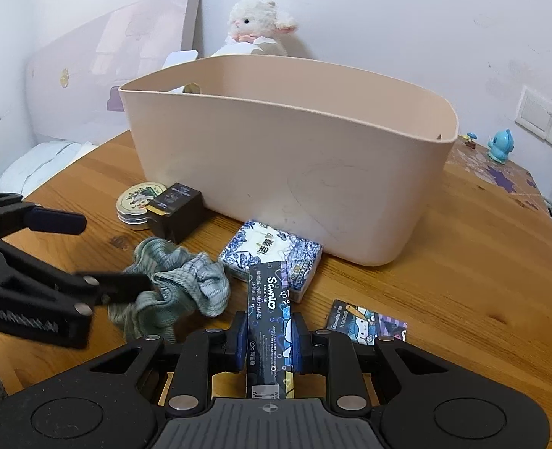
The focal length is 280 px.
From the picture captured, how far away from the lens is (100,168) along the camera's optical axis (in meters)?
0.345

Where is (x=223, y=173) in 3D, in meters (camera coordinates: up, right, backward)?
(0.039, -0.039, -0.211)

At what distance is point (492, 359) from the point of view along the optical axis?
154 millimetres

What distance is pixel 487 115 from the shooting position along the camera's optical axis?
0.447 meters

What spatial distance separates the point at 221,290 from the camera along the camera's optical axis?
161 mm

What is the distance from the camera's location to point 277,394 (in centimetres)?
9.8

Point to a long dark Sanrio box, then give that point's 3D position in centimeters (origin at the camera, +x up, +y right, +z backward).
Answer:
[269,321], at (-4.4, -0.3, -12.5)

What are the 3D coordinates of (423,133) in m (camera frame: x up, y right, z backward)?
(0.105, 0.164, -0.277)

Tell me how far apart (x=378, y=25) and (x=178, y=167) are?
525 millimetres

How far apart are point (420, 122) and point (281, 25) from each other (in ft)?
1.253

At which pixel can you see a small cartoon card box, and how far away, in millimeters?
(367, 323), 157 millimeters

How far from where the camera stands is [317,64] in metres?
0.309

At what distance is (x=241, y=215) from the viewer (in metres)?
0.235

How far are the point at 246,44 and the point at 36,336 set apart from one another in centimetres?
54.1

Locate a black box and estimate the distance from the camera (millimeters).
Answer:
(176, 211), 220 millimeters

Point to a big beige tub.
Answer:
[294,169]

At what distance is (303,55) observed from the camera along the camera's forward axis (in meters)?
0.583

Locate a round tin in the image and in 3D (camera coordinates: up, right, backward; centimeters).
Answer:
(139, 203), at (2.2, -12.5, -24.4)

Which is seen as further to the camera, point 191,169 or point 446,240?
point 446,240

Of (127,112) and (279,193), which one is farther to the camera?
(127,112)

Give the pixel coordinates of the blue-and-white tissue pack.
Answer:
(271, 256)

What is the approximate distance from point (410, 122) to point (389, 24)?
0.347 meters

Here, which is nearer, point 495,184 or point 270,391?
point 270,391
